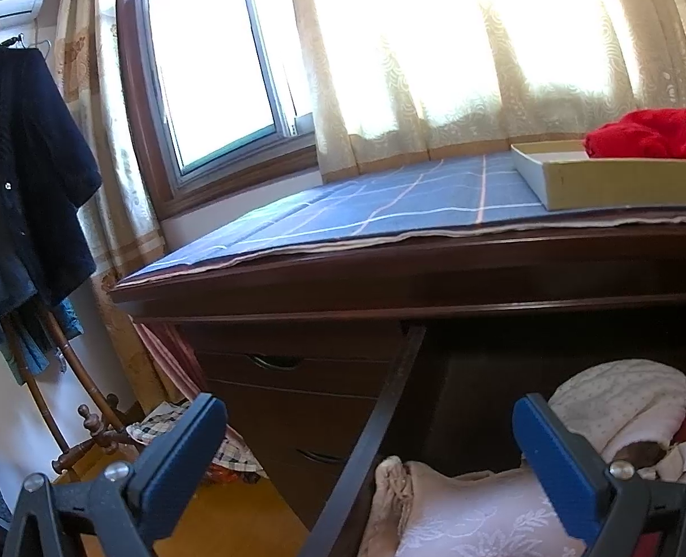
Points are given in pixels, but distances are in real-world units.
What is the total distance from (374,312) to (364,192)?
0.251 metres

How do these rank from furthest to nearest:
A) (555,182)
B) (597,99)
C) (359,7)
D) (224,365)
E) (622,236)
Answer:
(359,7) > (597,99) > (224,365) > (555,182) > (622,236)

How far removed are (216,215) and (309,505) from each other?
923 millimetres

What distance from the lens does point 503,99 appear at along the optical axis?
592mm

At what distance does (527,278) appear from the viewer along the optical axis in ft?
0.593

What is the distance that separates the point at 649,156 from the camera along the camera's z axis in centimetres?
16.4

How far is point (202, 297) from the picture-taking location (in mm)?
303

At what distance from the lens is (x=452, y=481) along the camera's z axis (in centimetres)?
15.7

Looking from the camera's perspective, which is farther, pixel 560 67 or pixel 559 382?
pixel 560 67

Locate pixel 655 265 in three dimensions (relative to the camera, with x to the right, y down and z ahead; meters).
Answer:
(0.179, -0.011, 0.139)

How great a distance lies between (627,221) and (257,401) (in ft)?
1.386

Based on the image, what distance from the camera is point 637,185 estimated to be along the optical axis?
148mm

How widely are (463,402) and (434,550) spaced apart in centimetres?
17.5

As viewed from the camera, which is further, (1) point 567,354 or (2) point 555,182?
(1) point 567,354

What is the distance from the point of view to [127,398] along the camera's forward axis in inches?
50.37

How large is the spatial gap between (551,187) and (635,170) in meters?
0.060

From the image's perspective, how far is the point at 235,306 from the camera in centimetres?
29.1

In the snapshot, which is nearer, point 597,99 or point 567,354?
point 567,354

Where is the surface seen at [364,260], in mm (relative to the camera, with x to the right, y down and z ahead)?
(13, -11, 215)

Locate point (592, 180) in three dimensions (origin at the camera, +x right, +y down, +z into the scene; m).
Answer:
(0.147, -0.061, 0.163)

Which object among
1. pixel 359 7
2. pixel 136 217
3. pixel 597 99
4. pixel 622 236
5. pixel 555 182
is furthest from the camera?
pixel 136 217

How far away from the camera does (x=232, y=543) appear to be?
0.690 metres

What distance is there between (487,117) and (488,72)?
0.329 ft
